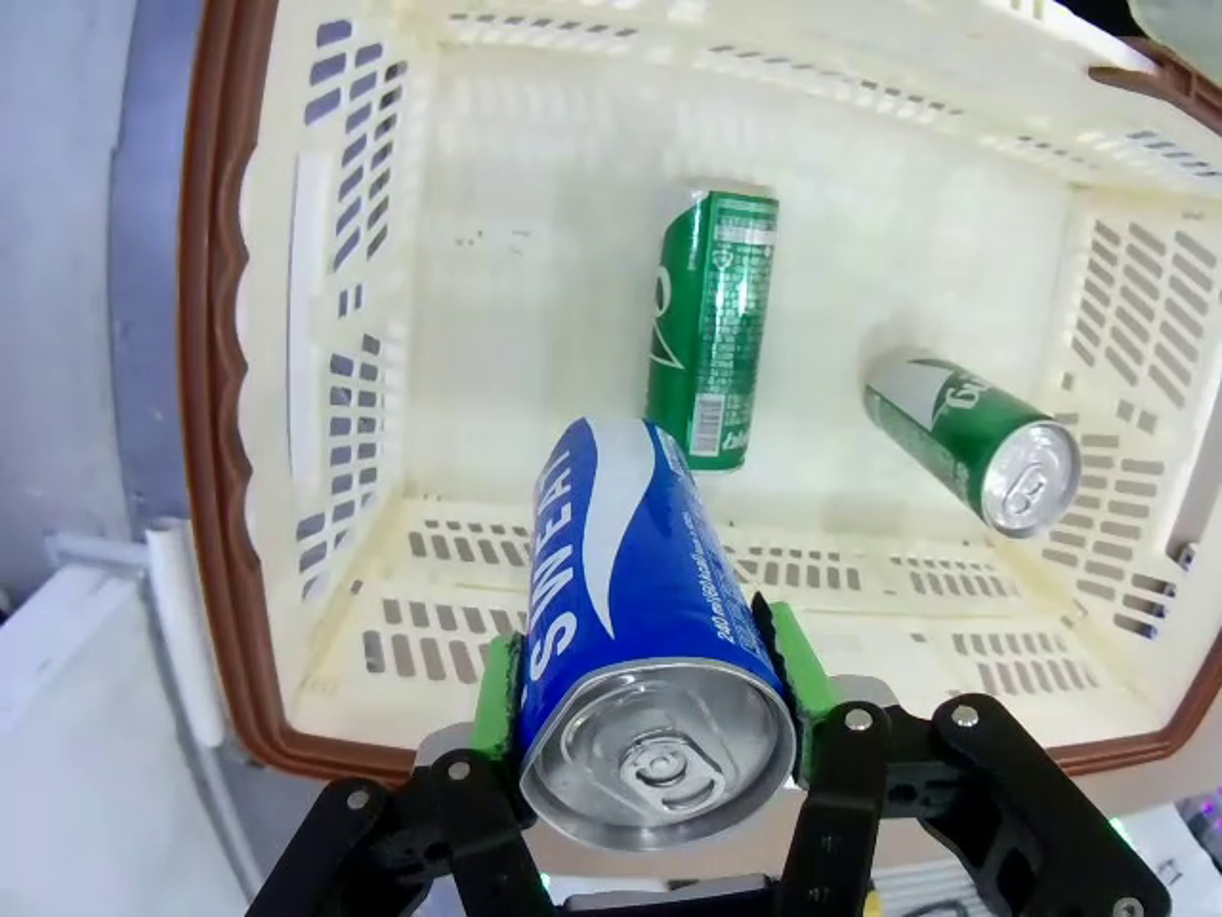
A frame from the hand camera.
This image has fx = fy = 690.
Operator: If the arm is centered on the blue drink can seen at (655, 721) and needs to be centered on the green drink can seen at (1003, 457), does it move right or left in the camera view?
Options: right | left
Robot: right
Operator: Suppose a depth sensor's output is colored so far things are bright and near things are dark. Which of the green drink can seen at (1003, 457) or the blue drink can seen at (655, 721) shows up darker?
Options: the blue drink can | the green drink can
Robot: the blue drink can
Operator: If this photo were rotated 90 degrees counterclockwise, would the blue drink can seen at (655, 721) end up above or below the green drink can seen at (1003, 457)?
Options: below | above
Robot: below
